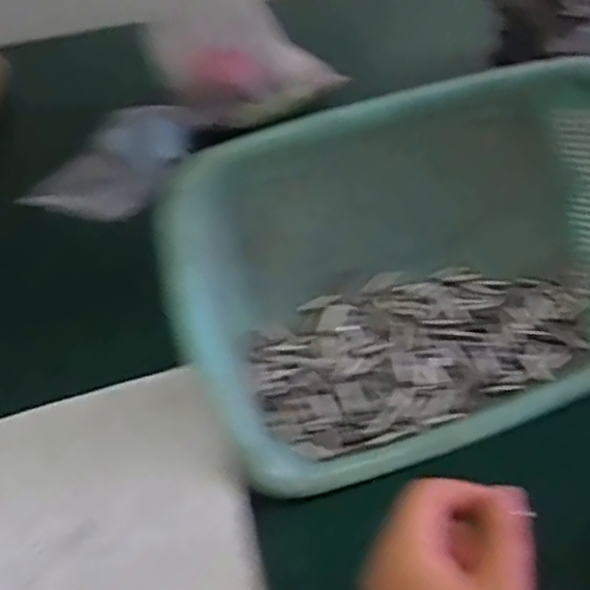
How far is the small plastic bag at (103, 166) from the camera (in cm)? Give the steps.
Endpoints: (17, 202), (204, 119)
Actual size ≈ 23.0 cm
Size in pixels = √((204 - 17)² + (202 - 119)²) = 205 px
Focal length ≈ 690 px
Distance = focal length × actual size / size in pixels = 690 × 23.0 / 205 = 77.4 cm
